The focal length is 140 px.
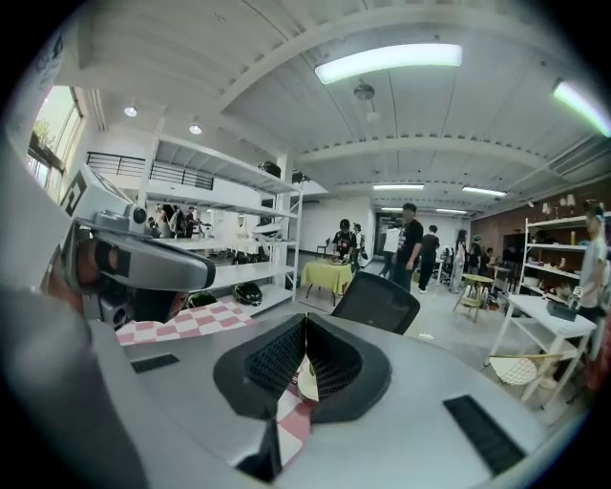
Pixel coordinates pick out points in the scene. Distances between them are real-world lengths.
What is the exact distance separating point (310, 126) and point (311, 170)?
1.338 metres

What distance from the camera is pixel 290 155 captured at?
2630 mm

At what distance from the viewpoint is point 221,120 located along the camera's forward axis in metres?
1.465

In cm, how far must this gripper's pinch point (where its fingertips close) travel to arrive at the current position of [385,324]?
57.8

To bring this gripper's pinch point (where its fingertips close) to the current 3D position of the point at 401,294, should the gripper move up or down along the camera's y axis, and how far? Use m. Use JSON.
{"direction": "down", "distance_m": 0.155}

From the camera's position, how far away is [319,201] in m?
5.745

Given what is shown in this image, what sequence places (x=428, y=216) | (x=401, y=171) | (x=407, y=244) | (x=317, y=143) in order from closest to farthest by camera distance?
1. (x=407, y=244)
2. (x=317, y=143)
3. (x=401, y=171)
4. (x=428, y=216)

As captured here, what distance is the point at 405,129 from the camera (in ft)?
5.369

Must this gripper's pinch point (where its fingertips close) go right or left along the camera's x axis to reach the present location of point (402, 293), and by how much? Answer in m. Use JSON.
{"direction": "right", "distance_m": 0.398}

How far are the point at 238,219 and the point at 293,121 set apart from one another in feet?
13.078

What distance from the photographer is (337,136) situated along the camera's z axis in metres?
2.169

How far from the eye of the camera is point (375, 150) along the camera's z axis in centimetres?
213.4

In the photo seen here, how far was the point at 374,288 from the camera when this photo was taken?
26.94 inches

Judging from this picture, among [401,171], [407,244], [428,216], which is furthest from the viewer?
[428,216]

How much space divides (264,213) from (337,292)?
159.3 centimetres

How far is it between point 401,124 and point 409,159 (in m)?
1.189

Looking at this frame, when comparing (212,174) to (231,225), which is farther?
(231,225)

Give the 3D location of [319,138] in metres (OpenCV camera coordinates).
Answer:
(0.237, -1.932, 2.281)

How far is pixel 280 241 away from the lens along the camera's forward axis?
2046 mm

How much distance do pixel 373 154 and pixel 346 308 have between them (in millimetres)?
3083

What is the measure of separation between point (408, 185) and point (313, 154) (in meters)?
2.302

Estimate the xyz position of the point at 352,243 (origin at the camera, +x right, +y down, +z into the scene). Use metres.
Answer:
(0.900, -0.012, 2.717)

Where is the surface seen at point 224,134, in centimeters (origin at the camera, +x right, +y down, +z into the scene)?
(-264.7, -355.9, 363.7)

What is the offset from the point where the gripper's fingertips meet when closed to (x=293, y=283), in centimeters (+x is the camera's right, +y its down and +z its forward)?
(-21.2, 62.3, 229.9)

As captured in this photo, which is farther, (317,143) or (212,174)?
(317,143)

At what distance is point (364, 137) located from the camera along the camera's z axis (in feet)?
6.840

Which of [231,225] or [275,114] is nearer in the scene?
[275,114]
